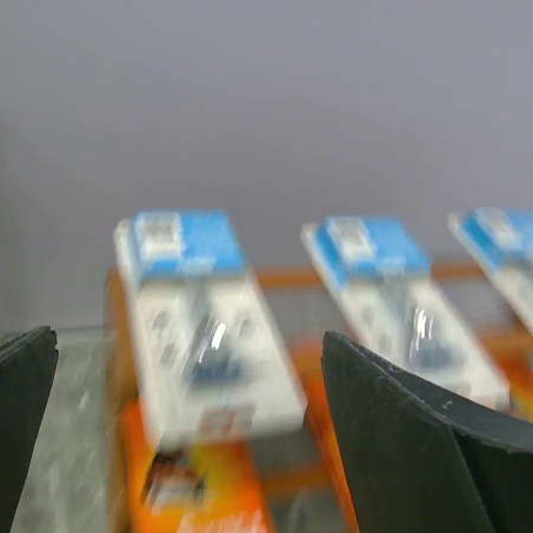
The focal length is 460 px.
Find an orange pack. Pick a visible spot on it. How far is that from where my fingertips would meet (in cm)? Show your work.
Where the fingertips would meet: at (188, 340), depth ≈ 14.9 cm
Orange pack: at (199, 512), depth ≈ 35.9 cm
Ahead = object depth - fingertip depth = 35.9 - 14.9 = 21.0 cm
Right of the fingertips ≈ 0.0 cm
Down from the fingertips ≈ 16.0 cm
Straight-line distance = √(ahead² + right² + down²) = √(21.0² + 0.0² + 16.0²) = 26.4 cm
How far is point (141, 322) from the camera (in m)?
0.341
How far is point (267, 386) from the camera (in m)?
0.320
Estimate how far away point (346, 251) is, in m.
0.405
